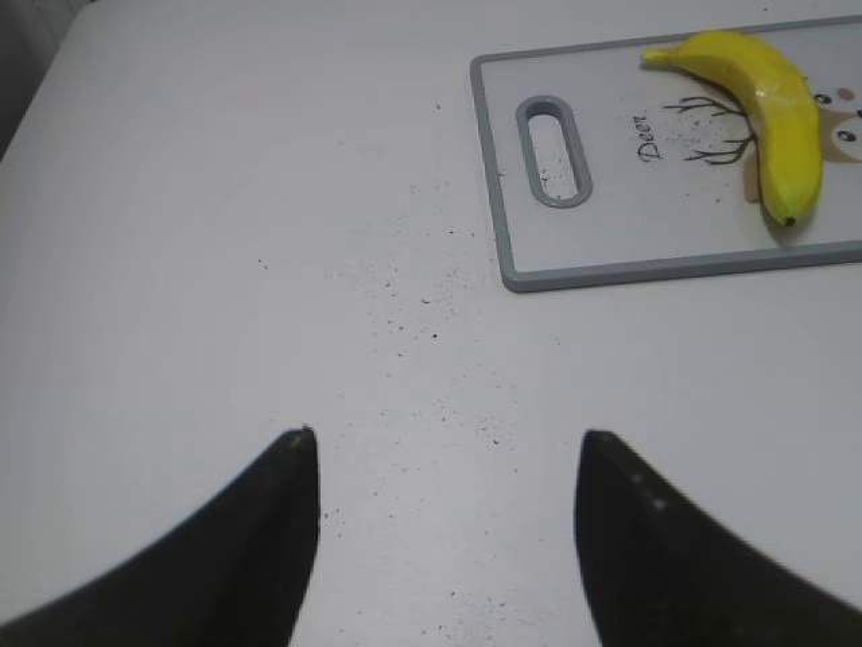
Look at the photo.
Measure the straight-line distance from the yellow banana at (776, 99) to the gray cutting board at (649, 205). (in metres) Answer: Around 0.104 m.
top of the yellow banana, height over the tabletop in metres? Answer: Around 0.040 m.
